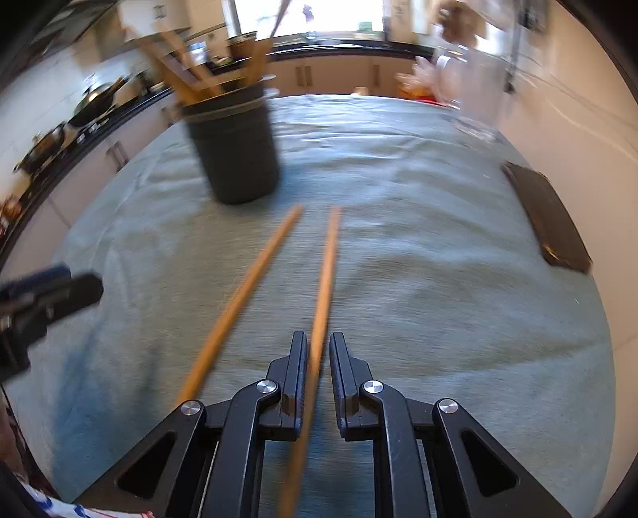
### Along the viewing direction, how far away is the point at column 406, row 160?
22.5 cm

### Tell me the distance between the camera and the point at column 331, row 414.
10.6 cm

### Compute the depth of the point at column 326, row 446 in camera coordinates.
9.6 cm

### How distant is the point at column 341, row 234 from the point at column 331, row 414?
11.8 cm

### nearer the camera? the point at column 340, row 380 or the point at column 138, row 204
the point at column 340, row 380

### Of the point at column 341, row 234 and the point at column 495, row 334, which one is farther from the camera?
the point at column 341, row 234

